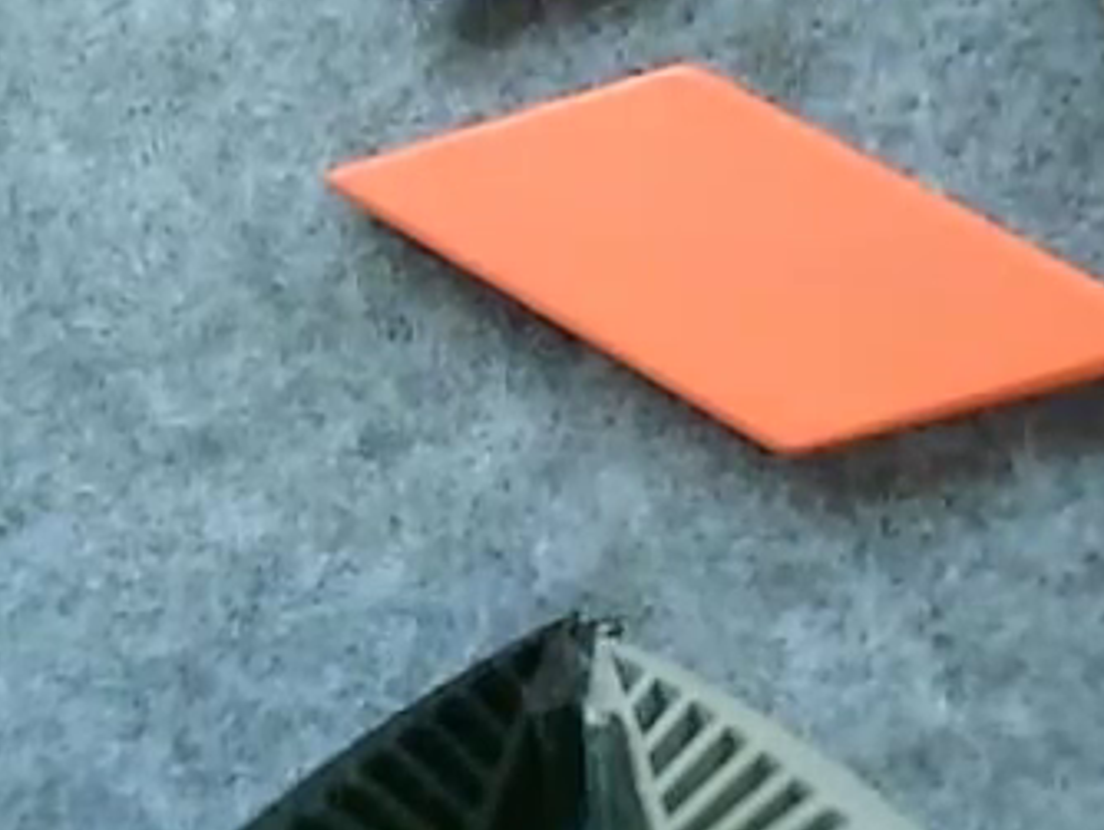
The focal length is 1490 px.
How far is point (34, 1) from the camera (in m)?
0.15
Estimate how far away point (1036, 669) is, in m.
0.13
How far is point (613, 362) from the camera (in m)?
0.14
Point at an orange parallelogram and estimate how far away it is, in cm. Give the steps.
Position in the image: (831, 305)
Edges: (685, 399), (828, 138)
Span in the image = √((828 - 685)² + (399 - 138)²) = 298 px
Real span ≈ 2.5 cm
Distance = focal length · real span / span in the image = 1490 · 2.5 / 298 = 12.5 cm
